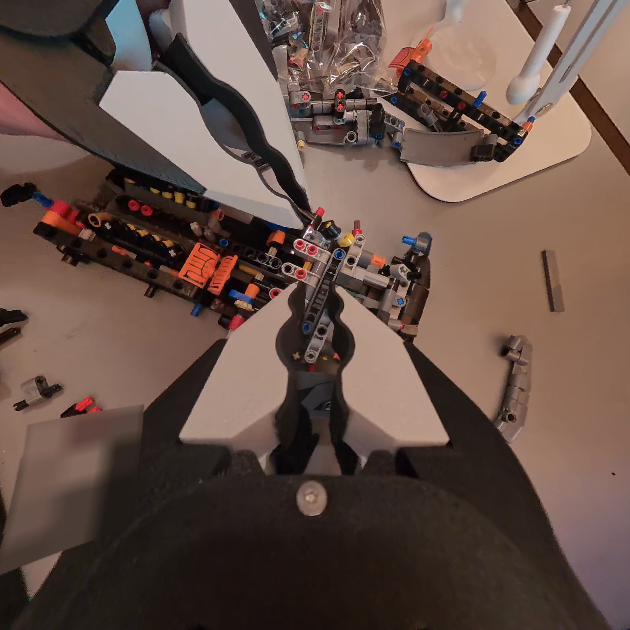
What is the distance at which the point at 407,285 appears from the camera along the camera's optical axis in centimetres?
17.0

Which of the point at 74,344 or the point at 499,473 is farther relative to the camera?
the point at 74,344

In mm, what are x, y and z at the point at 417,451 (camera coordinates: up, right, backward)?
(-32, 24, -61)

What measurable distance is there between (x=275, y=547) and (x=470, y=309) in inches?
7.73

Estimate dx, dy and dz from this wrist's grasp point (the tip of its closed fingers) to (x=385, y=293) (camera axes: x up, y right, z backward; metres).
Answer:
(-0.001, 0.044, -0.013)

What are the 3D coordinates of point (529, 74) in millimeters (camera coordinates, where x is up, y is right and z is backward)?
(92, 81, -101)

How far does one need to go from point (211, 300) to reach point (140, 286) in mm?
55

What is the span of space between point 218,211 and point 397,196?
13.4 centimetres

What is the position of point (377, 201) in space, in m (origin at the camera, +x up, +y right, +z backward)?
(0.088, 0.049, -0.205)

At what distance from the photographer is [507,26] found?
241 millimetres

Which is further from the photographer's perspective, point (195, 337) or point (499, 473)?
point (195, 337)

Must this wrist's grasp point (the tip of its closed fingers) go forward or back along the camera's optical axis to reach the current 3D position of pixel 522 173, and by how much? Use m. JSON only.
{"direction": "forward", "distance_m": 0.062}

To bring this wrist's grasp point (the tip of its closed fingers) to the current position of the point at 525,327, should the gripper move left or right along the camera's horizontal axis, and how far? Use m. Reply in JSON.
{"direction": "right", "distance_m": 0.153}

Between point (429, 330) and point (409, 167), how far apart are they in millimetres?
130

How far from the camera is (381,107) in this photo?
183 millimetres

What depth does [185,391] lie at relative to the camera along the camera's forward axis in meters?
0.075

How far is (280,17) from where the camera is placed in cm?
19.0

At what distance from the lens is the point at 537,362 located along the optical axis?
189 millimetres

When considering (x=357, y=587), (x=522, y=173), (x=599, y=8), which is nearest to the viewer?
(x=357, y=587)

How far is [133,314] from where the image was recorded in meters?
0.176

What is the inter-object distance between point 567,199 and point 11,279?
0.414 metres

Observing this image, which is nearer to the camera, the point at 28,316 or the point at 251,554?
the point at 251,554

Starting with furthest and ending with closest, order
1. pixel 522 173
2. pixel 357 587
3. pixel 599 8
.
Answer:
pixel 522 173
pixel 599 8
pixel 357 587

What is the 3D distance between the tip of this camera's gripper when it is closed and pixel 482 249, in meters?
0.142

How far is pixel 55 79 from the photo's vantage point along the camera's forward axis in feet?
0.265

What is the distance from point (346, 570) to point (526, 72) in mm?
163

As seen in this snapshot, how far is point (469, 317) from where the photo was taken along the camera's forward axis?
192 millimetres
